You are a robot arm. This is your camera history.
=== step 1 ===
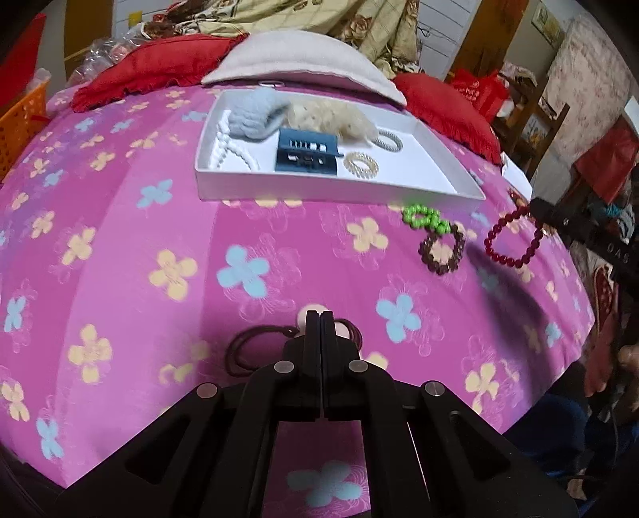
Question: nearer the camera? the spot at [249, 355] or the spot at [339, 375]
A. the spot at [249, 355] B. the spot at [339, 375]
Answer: B.

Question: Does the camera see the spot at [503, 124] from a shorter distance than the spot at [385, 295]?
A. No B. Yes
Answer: A.

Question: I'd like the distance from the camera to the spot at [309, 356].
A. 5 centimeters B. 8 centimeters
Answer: B.

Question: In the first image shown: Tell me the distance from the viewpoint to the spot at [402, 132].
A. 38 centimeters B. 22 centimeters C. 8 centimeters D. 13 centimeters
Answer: A.

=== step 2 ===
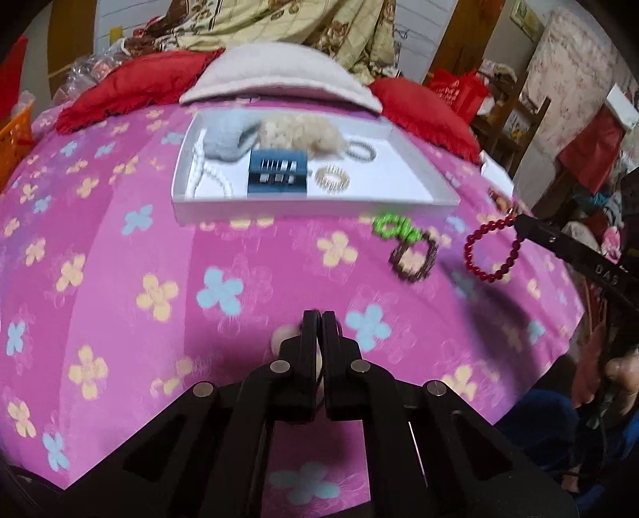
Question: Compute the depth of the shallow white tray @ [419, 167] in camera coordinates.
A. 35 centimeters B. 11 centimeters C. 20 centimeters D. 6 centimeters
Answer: A.

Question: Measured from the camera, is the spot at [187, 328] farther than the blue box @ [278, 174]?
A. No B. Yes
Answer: A.

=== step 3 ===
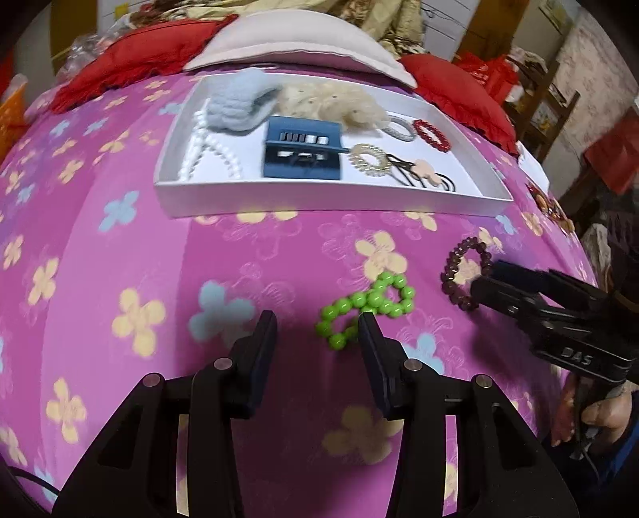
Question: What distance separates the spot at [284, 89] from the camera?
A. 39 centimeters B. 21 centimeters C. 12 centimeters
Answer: B.

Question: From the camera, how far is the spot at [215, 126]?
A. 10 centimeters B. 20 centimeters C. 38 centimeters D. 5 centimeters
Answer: B.

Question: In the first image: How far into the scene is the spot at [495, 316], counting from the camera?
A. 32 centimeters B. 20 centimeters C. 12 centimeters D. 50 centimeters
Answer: B.

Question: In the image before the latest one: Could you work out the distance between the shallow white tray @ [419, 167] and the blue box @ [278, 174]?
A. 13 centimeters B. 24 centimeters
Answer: B.

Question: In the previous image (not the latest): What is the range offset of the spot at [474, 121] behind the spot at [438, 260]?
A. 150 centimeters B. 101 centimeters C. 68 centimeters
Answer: C.

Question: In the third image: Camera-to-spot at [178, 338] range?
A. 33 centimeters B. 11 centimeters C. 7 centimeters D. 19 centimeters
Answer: B.

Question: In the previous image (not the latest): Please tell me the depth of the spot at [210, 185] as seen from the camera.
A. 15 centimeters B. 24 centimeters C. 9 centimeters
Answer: B.

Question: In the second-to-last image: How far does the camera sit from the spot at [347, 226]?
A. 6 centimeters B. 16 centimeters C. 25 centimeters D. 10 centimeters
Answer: C.

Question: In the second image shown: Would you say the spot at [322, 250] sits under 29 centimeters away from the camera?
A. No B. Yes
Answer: B.

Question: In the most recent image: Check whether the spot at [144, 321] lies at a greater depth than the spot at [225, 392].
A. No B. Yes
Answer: B.

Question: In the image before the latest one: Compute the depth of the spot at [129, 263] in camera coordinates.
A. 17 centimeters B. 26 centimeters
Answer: A.

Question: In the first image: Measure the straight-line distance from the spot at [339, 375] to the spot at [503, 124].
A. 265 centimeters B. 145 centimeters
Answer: B.

